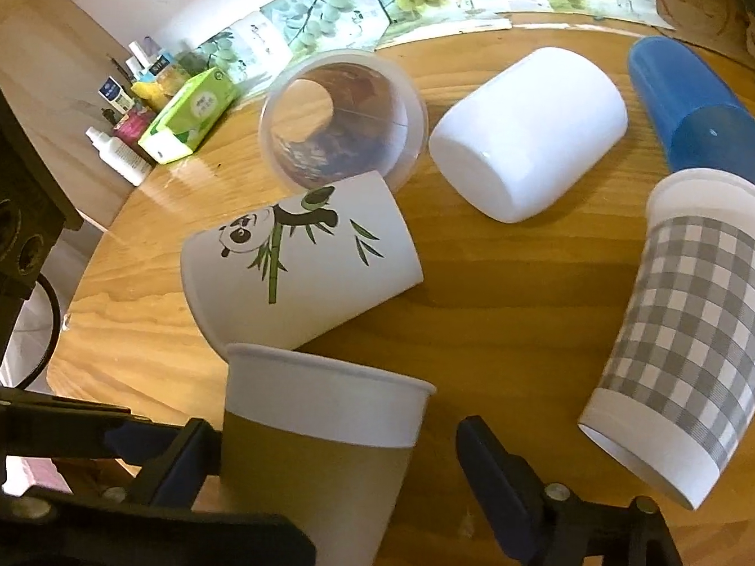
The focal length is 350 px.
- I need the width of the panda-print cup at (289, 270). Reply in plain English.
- The estimated width of the panda-print cup at (289, 270) is 52mm.
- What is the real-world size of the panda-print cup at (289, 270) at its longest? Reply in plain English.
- From one end to the other, the panda-print cup at (289, 270) is roughly 82mm.
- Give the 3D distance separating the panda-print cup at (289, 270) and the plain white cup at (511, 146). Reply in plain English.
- The segment joining the panda-print cup at (289, 270) and the plain white cup at (511, 146) has a length of 95mm.
